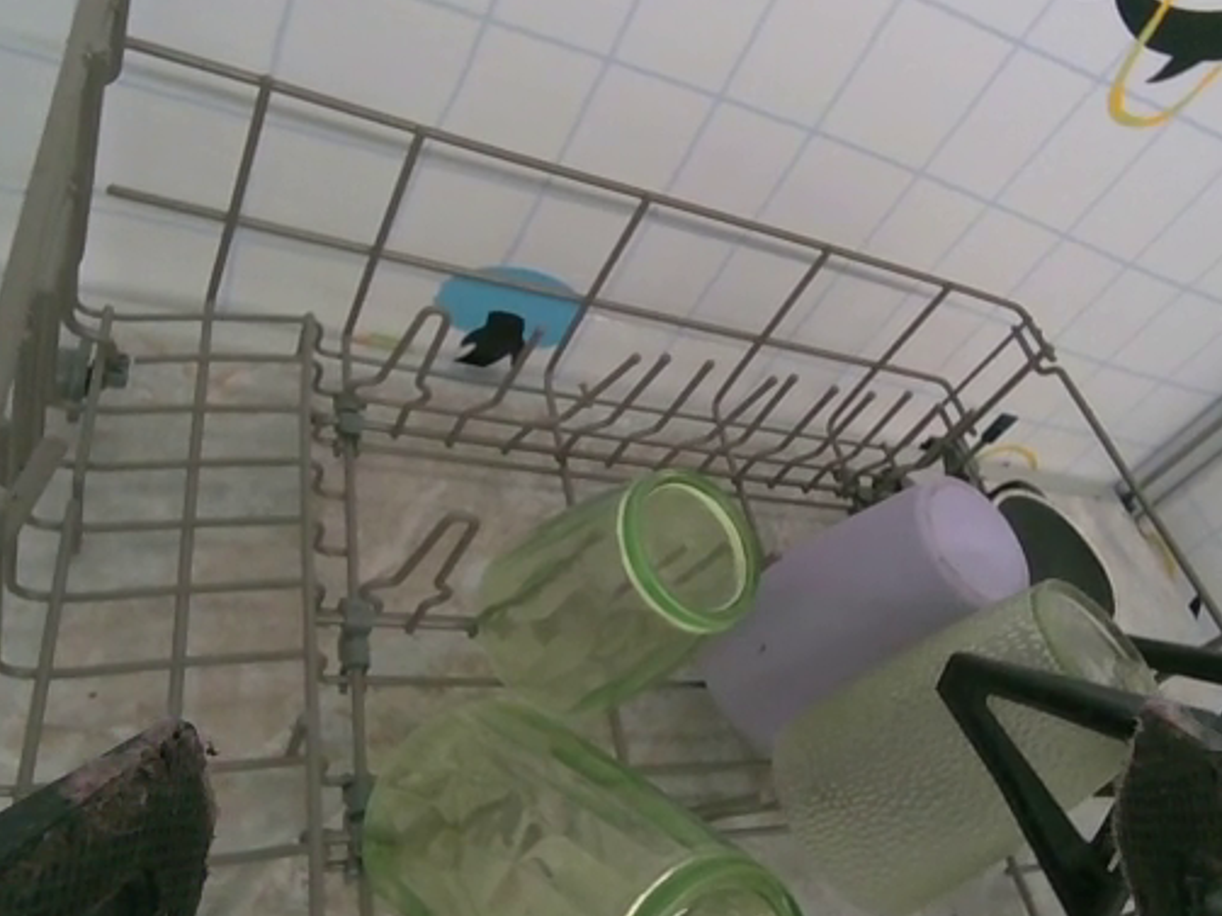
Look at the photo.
Input: With the camera held level facing south, which way from centre lies the lilac tumbler at (904, 569), east or west?
Output: west
Input: Which way should the lilac tumbler at (904, 569) slide to get closer to the centre of the photo, left or right?
Output: left
